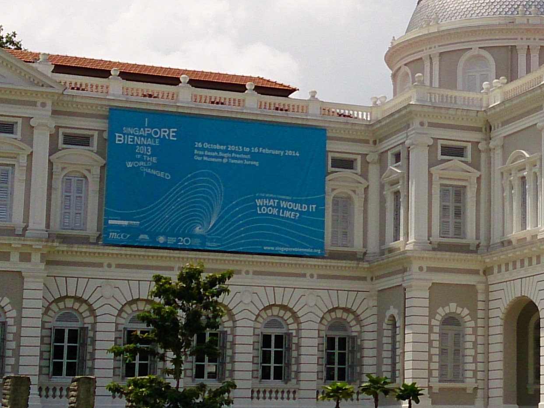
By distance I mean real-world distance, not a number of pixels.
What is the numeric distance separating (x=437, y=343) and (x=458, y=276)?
2.52m

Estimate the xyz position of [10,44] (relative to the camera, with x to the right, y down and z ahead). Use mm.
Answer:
(-12445, -7718, 70776)

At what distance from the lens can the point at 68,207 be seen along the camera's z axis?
52537 mm

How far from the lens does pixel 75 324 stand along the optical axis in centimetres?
5220

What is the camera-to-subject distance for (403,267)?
50.7 m

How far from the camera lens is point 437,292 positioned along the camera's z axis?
1972 inches

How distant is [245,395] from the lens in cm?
5275

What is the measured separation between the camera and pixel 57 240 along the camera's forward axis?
5211 centimetres

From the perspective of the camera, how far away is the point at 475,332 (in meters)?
50.3

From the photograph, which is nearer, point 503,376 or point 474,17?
point 503,376

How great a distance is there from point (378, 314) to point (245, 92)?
9966 millimetres

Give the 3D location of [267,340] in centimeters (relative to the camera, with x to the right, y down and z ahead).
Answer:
(-14, 507, 5382)

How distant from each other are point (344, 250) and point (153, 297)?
16.6m

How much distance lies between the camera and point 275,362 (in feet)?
177

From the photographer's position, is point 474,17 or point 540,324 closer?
point 540,324

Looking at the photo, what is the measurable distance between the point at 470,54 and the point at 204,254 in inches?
562

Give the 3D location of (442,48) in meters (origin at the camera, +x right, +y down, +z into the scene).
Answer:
(7.06, -6.47, 58.87)

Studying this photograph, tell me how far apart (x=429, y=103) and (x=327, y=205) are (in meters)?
5.68

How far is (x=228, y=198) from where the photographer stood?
52.4m

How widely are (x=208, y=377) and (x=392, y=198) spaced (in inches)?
372
